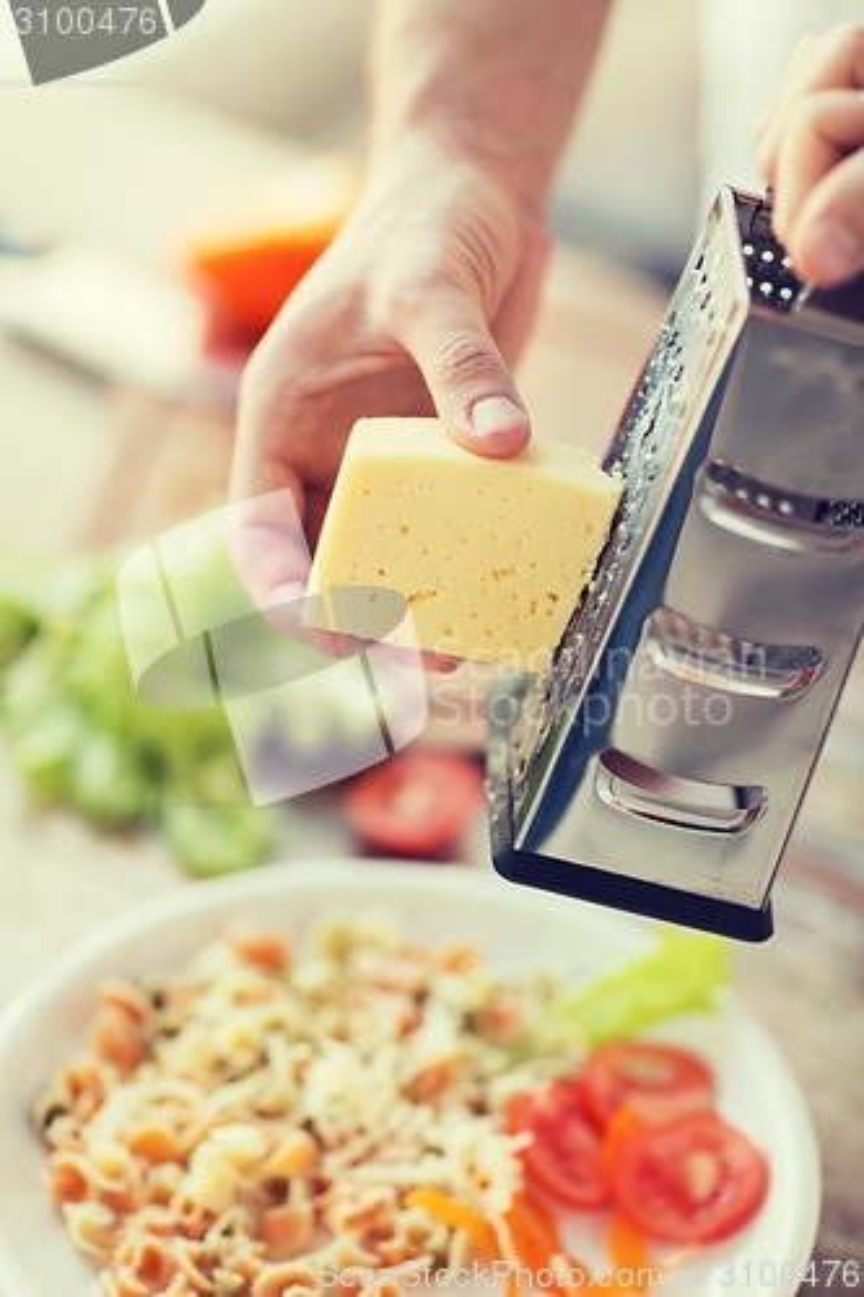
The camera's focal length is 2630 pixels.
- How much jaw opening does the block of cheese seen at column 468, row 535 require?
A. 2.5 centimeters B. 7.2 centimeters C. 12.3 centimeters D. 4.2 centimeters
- B
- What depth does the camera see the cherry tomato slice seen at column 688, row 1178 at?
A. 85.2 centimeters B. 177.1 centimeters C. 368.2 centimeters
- A
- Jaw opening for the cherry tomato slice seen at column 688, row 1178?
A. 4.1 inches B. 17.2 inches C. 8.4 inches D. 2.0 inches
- D
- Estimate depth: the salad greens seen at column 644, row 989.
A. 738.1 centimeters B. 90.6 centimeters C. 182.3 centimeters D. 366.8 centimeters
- B
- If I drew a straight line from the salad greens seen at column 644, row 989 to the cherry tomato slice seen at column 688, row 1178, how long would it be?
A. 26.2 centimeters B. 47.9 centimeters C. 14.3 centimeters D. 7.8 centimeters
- D
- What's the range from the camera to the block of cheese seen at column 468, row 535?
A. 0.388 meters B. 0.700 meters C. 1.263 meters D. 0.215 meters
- B
